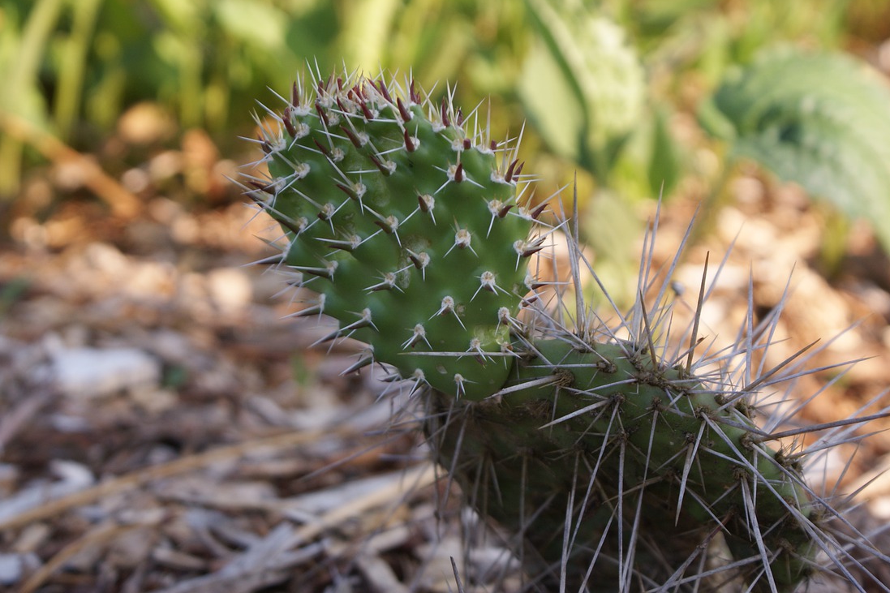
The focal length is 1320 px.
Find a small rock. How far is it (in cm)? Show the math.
Location: (102, 370)
Opposite edges: (54, 371), (159, 369)
Size in the image = √((159 - 54)² + (371 - 369)²) = 105 px
Actual size ≈ 3.3 cm
Depth = focal length × actual size / size in the image = 1320 × 3.3 / 105 = 41.5 cm
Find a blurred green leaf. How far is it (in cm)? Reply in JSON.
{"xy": [578, 77], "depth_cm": 43.1}
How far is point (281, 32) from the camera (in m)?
0.525
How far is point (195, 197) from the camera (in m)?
0.595
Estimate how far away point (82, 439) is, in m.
0.387
